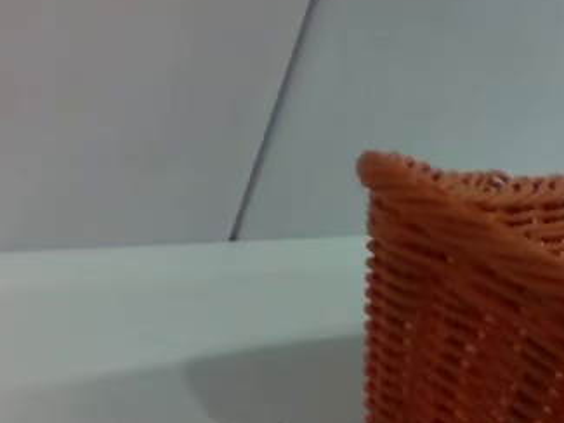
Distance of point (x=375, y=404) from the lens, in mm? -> 357 mm.
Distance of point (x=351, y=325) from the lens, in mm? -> 500 mm.
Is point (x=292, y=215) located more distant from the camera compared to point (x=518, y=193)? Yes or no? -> Yes.
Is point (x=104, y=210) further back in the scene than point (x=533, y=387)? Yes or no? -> Yes.
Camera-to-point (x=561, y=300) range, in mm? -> 281 mm.
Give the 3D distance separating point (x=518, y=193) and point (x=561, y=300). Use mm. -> 150 mm.
